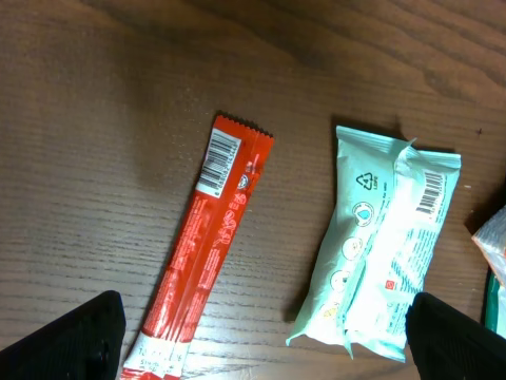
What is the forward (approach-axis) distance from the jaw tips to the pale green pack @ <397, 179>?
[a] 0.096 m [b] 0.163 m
a
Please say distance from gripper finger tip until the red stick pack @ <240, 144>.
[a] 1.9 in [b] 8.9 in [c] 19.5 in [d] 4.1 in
d
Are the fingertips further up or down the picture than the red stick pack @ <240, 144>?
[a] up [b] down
b
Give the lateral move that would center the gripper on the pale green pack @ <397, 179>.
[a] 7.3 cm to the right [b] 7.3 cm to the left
a
